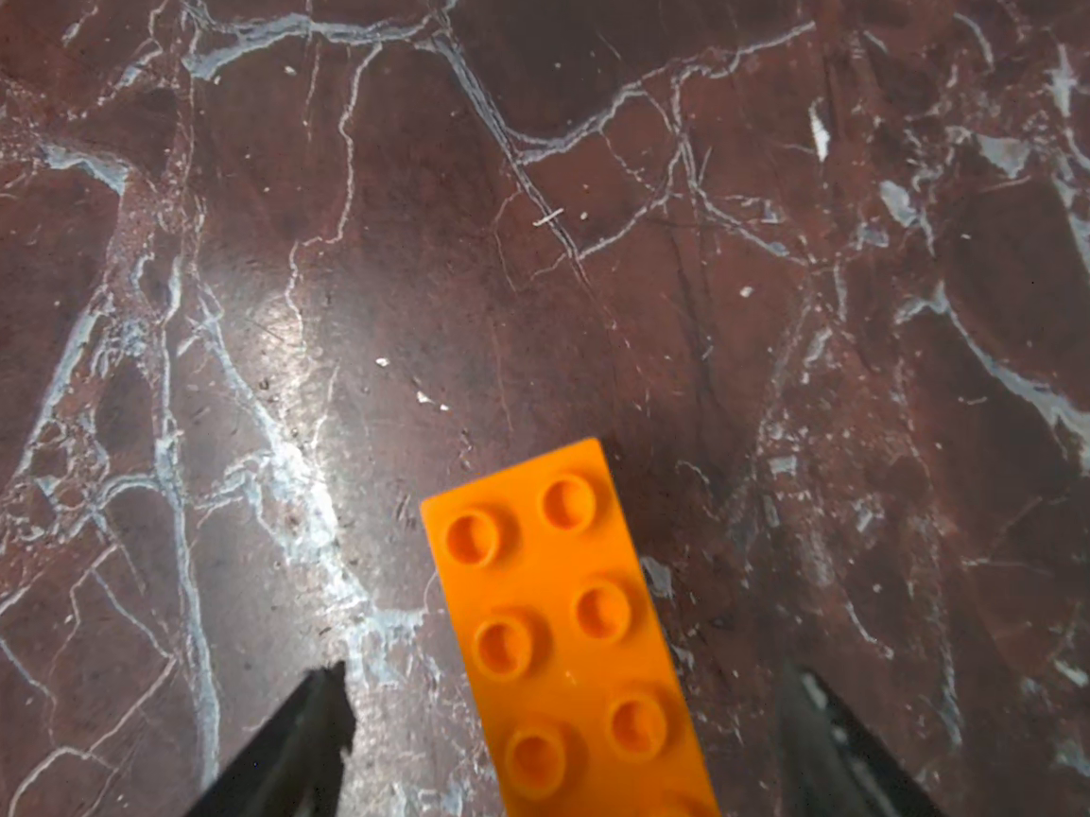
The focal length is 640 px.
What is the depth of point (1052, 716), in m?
0.15
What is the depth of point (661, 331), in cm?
17.6
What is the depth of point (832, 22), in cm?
18.5
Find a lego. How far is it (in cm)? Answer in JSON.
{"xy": [562, 639], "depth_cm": 10.2}
